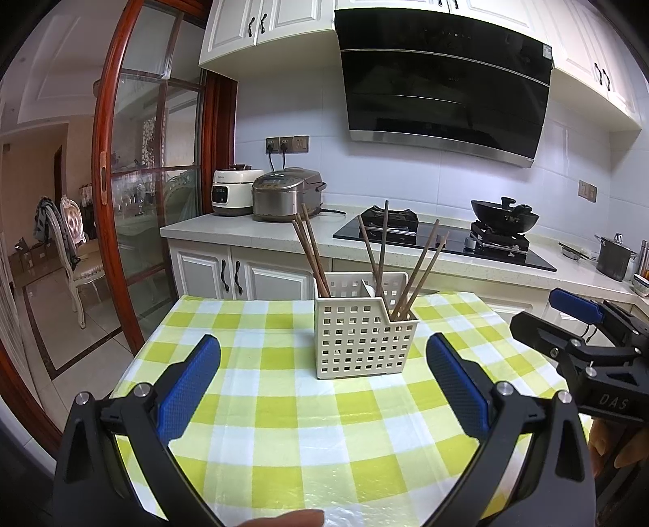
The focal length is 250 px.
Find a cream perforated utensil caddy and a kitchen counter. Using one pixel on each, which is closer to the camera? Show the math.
Cream perforated utensil caddy: at (359, 339), depth ≈ 33.2 cm
Kitchen counter: at (243, 227), depth ≈ 91.5 cm
Depths: 33.2 < 91.5
Closer to the camera: cream perforated utensil caddy
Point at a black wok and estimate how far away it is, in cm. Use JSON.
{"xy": [505, 215], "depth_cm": 68.7}
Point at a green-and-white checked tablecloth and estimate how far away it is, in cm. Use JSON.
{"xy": [283, 413], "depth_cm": 29.5}
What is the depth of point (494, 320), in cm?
50.6
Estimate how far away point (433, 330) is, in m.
0.483
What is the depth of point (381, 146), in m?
1.106
